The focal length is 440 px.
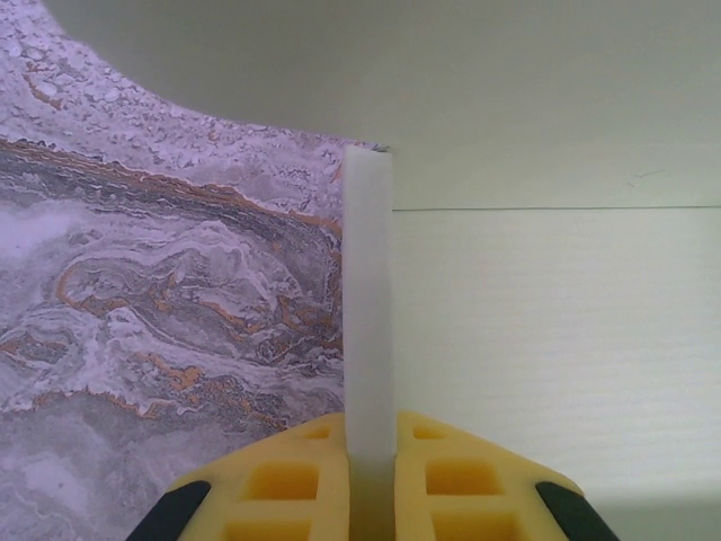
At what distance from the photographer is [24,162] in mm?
115

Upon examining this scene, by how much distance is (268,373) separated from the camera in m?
0.111

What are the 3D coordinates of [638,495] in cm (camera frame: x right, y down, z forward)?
(6.7, 5.5, 10.7)

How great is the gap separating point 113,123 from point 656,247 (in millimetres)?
151

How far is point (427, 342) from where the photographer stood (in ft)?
0.365

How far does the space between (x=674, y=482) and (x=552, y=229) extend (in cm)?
6.9

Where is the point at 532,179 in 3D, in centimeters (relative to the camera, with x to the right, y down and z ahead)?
(3.9, -2.2, 10.5)

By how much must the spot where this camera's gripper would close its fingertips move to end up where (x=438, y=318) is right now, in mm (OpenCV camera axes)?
(17, -23, 19)

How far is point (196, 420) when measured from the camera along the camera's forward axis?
0.107 meters

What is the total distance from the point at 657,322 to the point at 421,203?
0.069 metres

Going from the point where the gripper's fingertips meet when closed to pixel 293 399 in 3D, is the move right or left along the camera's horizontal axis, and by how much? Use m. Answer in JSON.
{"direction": "left", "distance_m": 0.020}

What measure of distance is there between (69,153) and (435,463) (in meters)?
0.119

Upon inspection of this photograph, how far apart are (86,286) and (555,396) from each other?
0.121 meters

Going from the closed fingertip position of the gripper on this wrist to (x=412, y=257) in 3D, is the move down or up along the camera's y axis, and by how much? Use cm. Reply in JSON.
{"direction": "up", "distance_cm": 3.9}

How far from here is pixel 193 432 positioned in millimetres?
107

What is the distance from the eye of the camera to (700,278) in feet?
0.384

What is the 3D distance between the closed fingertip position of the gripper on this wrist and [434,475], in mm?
25

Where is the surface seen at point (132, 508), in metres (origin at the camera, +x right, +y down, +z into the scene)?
(-0.055, 0.055, 0.102)

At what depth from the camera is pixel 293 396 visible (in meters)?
0.111

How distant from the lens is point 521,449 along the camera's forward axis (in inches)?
4.26

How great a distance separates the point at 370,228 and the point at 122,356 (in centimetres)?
7.5

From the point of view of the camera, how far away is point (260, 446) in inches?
2.90
